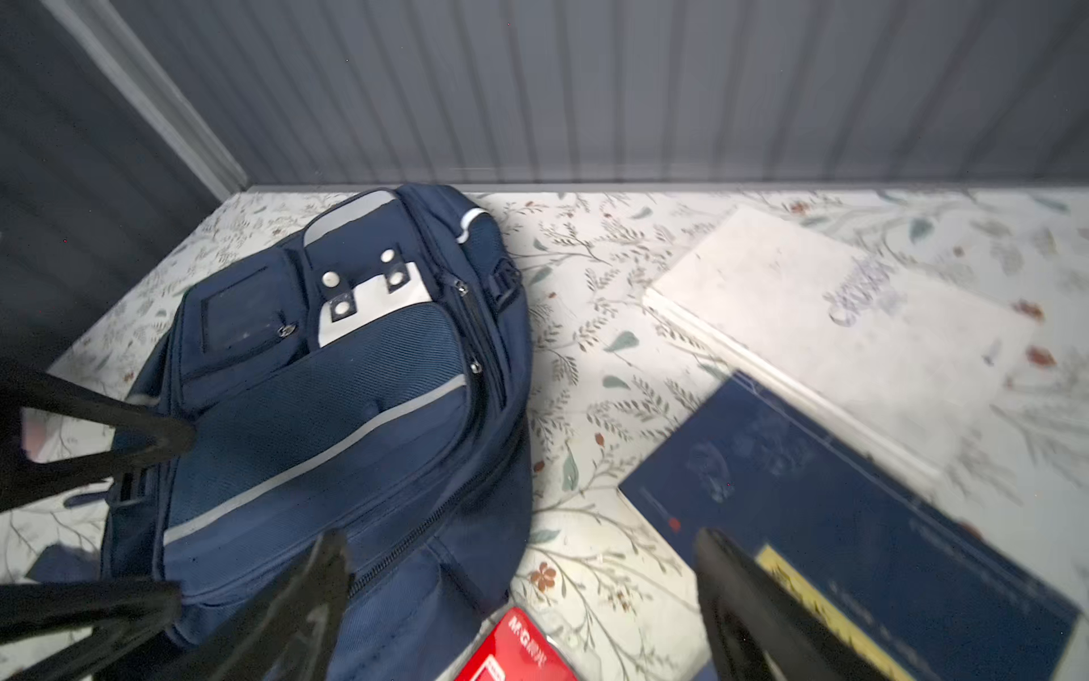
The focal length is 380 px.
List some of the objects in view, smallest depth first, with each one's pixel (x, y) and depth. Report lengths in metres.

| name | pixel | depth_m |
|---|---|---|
| dark blue book | [920, 597] | 0.202 |
| white book | [900, 363] | 0.264 |
| navy blue backpack | [364, 373] | 0.314 |

